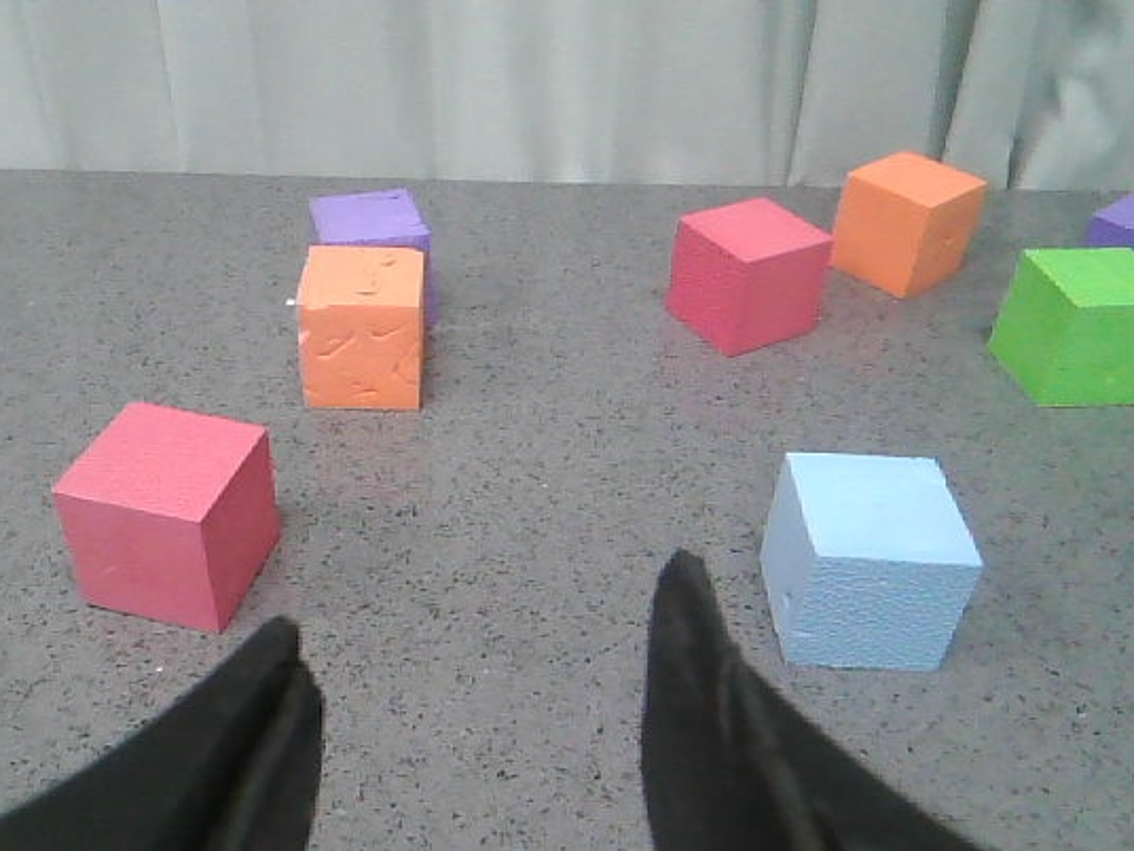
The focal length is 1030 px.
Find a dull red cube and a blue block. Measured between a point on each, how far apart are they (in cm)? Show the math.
Dull red cube: at (168, 513), depth ~ 38.0 cm
Blue block: at (872, 562), depth ~ 37.3 cm
Offset across the image ~ 25.5 cm
Depth offset = 38.0 - 37.3 = 0.7 cm
Straight-line distance = sqrt(offset across the image**2 + depth offset**2) = sqrt(25.5**2 + 0.7**2) = 25.5 cm
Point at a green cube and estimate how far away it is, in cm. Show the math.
Position in the image: (1084, 333)
Edge pixels: (1082, 250), (1082, 405)
Span in pixels = 405 - 250 = 155 px
Physical span ~ 8.1 cm
Distance = focal length * physical span / span in pixels = 1030 * 8.1 / 155 = 53.8 cm
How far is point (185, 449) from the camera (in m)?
0.408
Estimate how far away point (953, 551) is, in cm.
37.6
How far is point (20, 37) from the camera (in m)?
0.703
